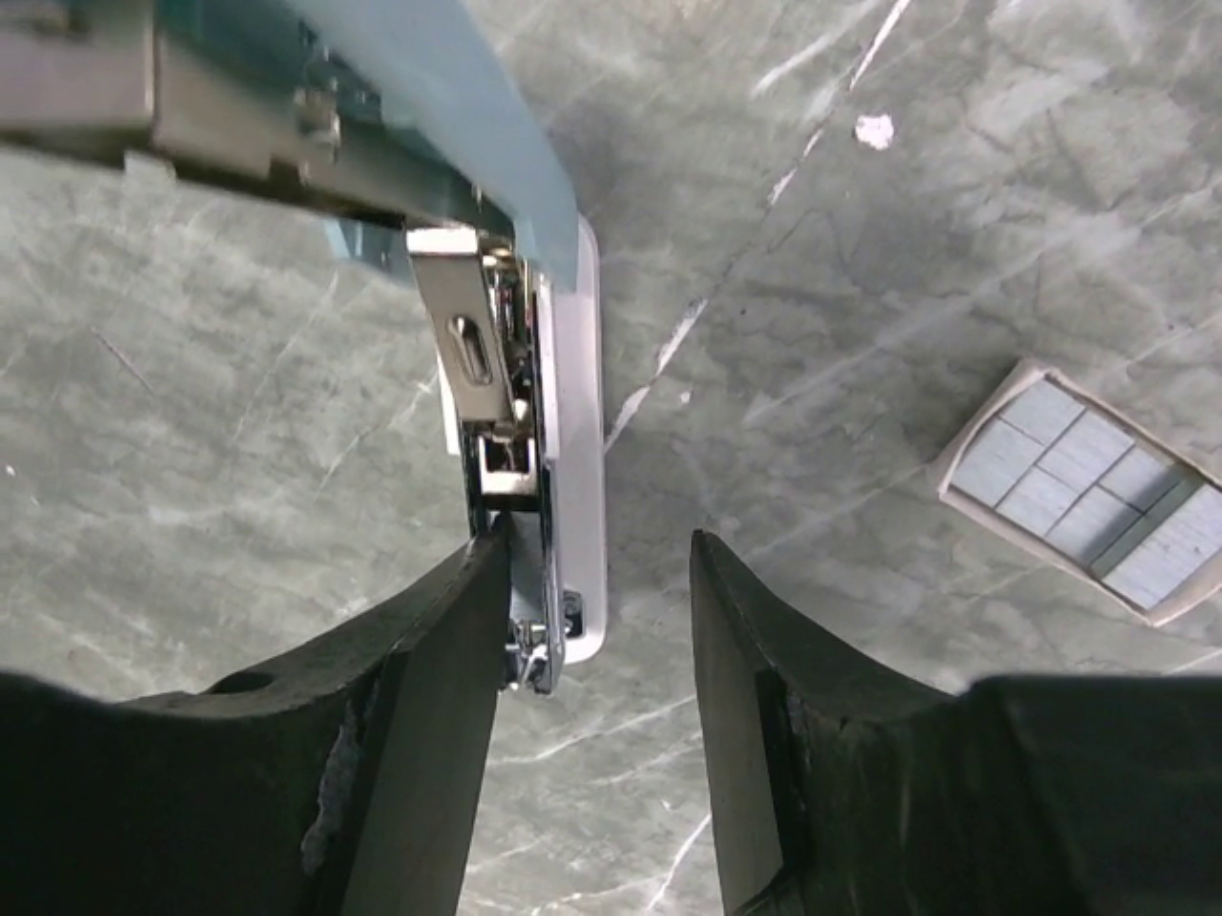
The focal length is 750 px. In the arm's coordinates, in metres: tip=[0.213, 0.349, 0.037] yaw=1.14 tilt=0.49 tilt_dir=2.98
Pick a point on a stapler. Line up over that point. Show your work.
Stapler: pixel (564, 439)
Where the gripper would land: (610, 514)
Gap right in the picture ≈ -0.007 m
Gap up in the picture ≈ 0.020 m
Picture right, in the arm's axes = (cos(yaw), sin(yaw)) = (cos(1.14), sin(1.14)) = (0.418, 0.909)
Picture up, in the arm's axes = (-sin(yaw), cos(yaw)) = (-0.909, 0.418)
Move = gap right × picture right + gap up × picture up = -0.007 × (0.418, 0.909) + 0.020 × (-0.909, 0.418) = (-0.021, 0.002) m
New position = tip + move = (0.213, 0.349) + (-0.021, 0.002) = (0.192, 0.351) m
Distance to move = √((-0.021)² + 0.002²) = 0.021 m
Lined up before the move (within 0.02 m)? 0.021 ≥ 0.02, so no
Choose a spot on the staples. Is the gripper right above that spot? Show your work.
Staples: pixel (1089, 493)
Where the gripper would land: (610, 514)
Gap right in the picture ≈ 0.097 m
Gap up in the picture ≈ 0.009 m
Picture right, in the arm's axes = (cos(yaw), sin(yaw)) = (cos(1.14), sin(1.14)) = (0.418, 0.909)
Picture up, in the arm's axes = (-sin(yaw), cos(yaw)) = (-0.909, 0.418)
Move = gap right × picture right + gap up × picture up = 0.097 × (0.418, 0.909) + 0.009 × (-0.909, 0.418) = (0.032, 0.092) m
New position = tip + move = (0.213, 0.349) + (0.032, 0.092) = (0.245, 0.441) m
Distance to move = √(0.032² + 0.092²) = 0.097 m
Lined up (within 0.02 m)? 0.097 ≥ 0.02, so no
